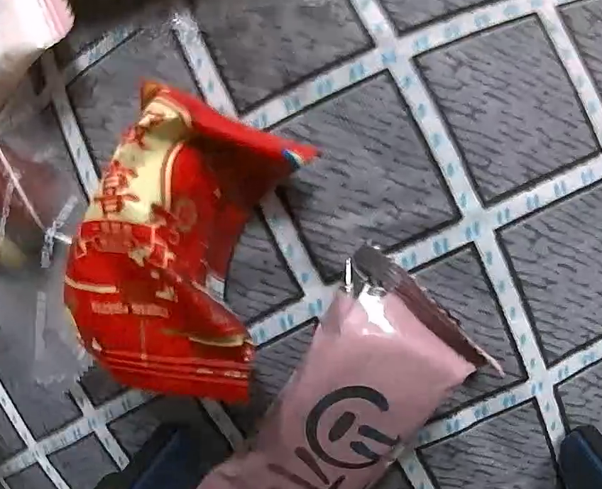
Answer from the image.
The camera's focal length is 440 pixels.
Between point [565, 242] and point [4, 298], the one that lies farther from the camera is point [4, 298].
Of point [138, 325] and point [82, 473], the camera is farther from point [82, 473].
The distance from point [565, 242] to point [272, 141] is 0.06 m.
